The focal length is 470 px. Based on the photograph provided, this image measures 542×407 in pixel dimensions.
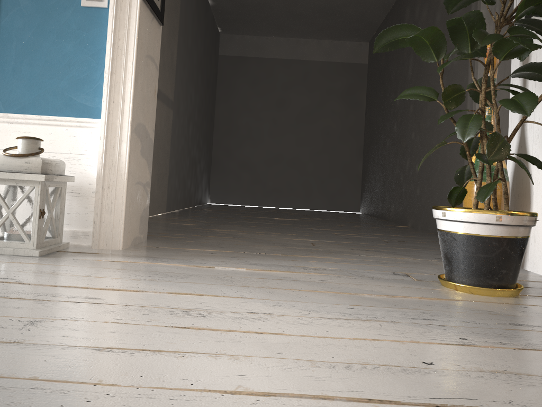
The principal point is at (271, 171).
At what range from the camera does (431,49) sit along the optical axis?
1.77 meters

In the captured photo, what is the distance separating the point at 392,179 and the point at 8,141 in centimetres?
475

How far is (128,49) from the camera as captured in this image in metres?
2.18

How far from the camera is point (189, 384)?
2.48ft

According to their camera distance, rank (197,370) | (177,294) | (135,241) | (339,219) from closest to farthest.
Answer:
(197,370) < (177,294) < (135,241) < (339,219)

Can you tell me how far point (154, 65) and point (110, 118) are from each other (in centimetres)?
49

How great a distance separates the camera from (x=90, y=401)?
2.22 feet

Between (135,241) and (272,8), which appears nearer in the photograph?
(135,241)

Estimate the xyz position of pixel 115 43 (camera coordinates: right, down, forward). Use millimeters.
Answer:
(-720, -593, 2169)

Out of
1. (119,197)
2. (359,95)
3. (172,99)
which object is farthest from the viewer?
(359,95)

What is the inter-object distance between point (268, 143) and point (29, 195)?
6.43 m

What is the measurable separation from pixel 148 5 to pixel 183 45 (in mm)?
3085

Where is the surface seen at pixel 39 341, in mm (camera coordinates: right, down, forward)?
(-452, 330, 913)

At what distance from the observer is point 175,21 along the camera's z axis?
4822mm

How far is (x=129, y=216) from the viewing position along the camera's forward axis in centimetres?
222

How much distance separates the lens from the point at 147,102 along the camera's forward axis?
2.41 meters

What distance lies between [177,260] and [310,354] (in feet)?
3.61

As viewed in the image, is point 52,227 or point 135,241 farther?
point 135,241

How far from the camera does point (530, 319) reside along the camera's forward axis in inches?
52.2

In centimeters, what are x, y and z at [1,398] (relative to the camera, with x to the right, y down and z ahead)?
(-38, 32, 67)

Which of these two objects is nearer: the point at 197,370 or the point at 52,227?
the point at 197,370

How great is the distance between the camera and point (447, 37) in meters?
4.32

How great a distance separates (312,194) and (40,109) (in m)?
6.28
